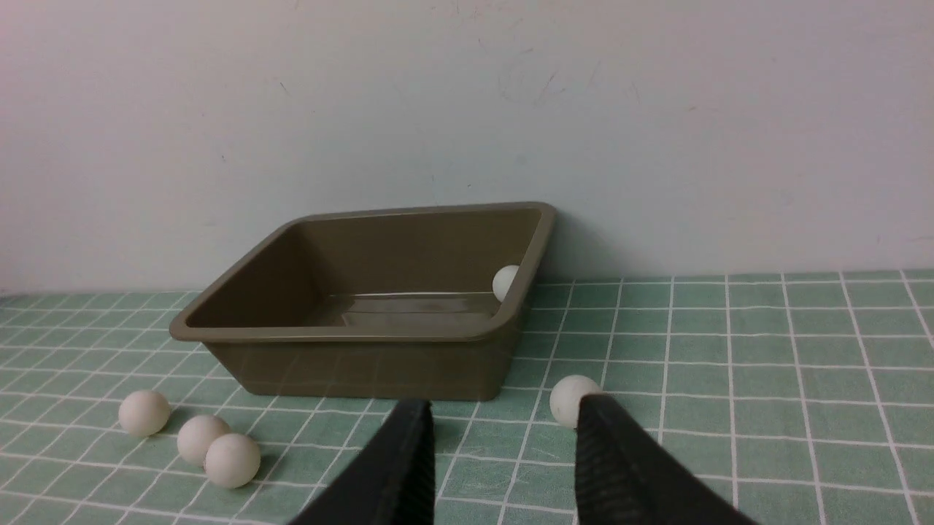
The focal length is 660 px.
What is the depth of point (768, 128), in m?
0.561
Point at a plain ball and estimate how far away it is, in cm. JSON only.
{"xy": [144, 413], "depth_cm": 56.9}
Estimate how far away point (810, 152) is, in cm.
56.2
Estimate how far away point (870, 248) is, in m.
0.592
